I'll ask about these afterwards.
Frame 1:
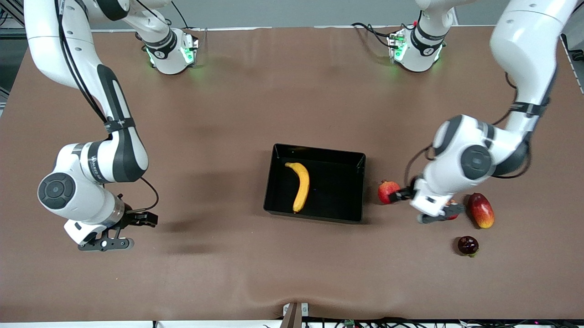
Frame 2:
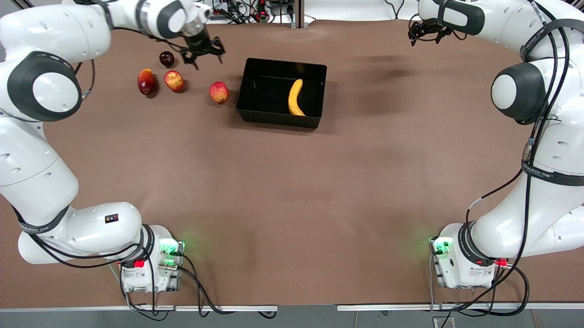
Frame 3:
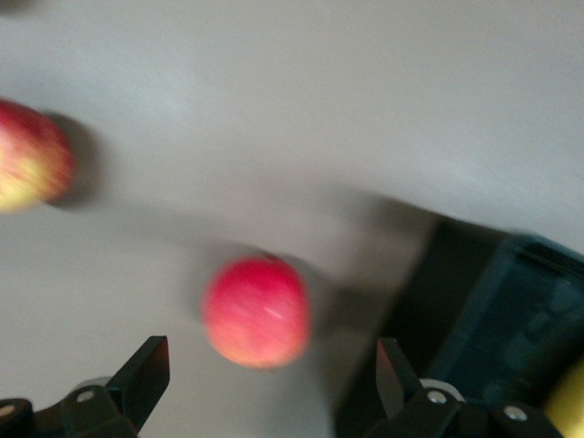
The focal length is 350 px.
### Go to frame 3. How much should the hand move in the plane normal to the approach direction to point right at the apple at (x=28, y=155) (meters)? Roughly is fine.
0.15 to the left / 0.10 up

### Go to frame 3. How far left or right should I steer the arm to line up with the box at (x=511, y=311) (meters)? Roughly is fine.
0.20 to the right

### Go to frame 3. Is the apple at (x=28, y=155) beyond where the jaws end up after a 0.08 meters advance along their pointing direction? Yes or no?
No.

